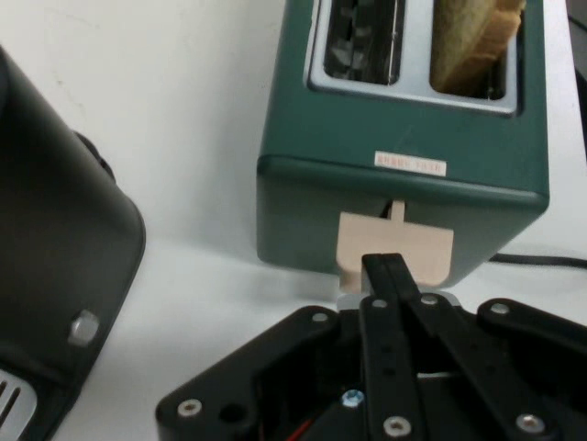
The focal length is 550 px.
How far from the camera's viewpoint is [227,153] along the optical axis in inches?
16.93

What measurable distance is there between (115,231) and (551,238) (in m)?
0.313

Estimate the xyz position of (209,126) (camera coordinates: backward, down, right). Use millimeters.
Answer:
(-438, -74, -67)

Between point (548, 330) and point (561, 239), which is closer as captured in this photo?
point (548, 330)

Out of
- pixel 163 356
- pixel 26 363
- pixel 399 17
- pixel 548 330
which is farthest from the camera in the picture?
pixel 163 356

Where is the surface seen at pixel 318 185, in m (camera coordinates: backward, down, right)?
(-0.246, -0.015, 0.011)

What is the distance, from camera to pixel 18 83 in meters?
0.222

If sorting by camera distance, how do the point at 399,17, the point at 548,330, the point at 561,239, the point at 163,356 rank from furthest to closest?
the point at 561,239 → the point at 163,356 → the point at 399,17 → the point at 548,330

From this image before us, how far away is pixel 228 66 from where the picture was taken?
1.502ft

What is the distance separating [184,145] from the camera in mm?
431

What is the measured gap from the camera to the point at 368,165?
0.241 meters

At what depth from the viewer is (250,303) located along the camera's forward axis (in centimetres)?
39.1

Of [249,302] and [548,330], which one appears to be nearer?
[548,330]

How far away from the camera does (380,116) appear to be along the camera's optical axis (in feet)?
0.819

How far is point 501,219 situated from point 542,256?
0.188 m

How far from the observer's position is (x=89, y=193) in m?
0.293

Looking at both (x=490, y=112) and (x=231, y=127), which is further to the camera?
(x=231, y=127)

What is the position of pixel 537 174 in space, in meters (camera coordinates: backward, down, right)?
(-0.241, -0.020, 0.105)

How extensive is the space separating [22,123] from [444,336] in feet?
0.599

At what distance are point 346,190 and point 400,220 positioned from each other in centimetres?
2.8

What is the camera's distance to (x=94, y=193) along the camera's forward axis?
0.299 metres

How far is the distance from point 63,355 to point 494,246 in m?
0.246

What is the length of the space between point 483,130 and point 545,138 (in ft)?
0.089
